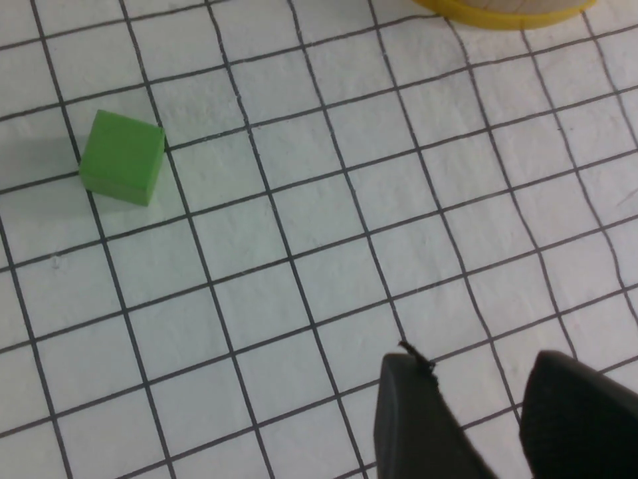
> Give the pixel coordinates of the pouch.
not in view
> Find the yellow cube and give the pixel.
not in the image
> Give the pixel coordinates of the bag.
bag not found
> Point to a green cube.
(122, 156)
